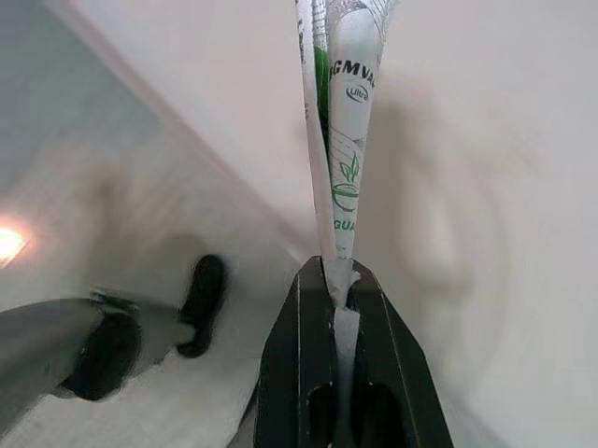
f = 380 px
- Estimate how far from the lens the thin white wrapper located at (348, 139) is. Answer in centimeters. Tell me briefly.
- The thin white wrapper located at (348, 139) sits 7.7 cm from the camera.
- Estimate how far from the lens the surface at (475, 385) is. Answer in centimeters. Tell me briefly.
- The surface at (475, 385) sits 20.4 cm from the camera.
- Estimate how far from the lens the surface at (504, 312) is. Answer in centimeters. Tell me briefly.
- The surface at (504, 312) sits 20.2 cm from the camera.
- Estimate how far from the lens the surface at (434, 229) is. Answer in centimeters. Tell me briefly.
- The surface at (434, 229) sits 21.2 cm from the camera.
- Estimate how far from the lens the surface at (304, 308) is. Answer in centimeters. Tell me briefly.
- The surface at (304, 308) sits 7.5 cm from the camera.
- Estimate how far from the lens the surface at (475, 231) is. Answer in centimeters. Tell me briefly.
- The surface at (475, 231) sits 20.8 cm from the camera.
